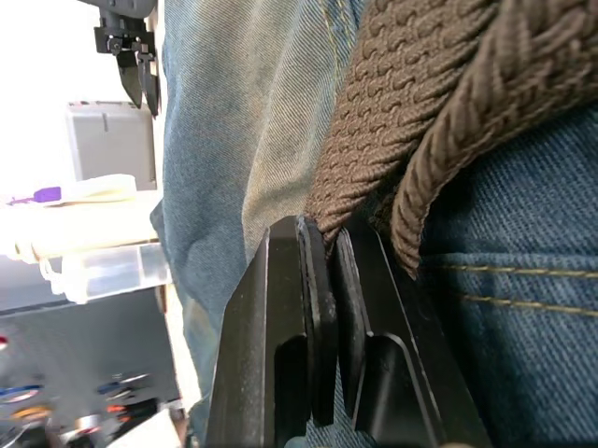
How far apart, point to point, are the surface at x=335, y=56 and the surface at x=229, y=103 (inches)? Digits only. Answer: 2.3
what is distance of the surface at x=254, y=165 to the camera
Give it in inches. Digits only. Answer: 5.1
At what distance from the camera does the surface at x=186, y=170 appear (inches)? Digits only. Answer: 6.2
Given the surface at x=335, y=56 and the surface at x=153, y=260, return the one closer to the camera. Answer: surface at x=335, y=56
